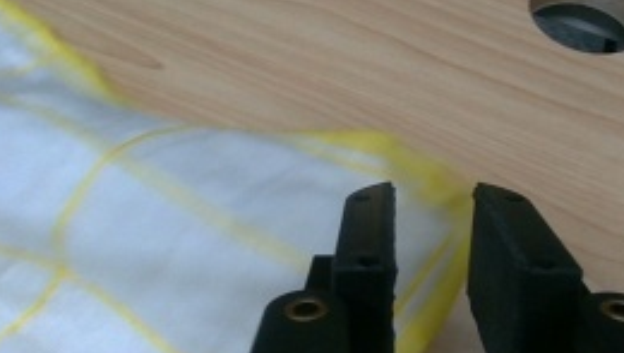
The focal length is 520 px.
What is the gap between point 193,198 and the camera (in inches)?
6.01

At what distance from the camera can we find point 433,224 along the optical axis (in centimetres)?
14.7

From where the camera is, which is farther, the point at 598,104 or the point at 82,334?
the point at 598,104

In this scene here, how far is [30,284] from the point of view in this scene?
0.533 ft

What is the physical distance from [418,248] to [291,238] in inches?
1.36

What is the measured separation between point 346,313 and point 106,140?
13.6cm

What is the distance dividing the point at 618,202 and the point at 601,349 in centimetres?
11.9

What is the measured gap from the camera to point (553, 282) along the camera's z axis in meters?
0.07

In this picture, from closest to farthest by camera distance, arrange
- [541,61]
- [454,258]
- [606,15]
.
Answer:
[454,258]
[541,61]
[606,15]

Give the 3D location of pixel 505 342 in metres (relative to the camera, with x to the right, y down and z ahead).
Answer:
(0.030, 0.026, 0.076)

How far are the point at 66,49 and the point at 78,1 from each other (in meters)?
0.03

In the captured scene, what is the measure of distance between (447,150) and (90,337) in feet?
0.40

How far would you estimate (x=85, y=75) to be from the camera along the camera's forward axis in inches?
8.47

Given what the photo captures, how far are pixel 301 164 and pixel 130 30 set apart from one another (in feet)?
0.36

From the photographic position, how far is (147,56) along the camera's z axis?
219 millimetres

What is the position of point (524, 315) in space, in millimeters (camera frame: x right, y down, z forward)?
(31, 20, 71)

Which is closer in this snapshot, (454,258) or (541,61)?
(454,258)

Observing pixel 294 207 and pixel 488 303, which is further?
pixel 294 207

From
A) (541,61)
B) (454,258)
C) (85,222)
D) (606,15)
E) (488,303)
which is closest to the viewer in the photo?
(488,303)

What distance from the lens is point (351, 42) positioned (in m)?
0.21

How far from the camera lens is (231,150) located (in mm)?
170

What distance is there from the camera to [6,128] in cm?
19.1

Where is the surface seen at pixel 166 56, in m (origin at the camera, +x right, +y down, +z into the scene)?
(-0.056, -0.047, 0.218)
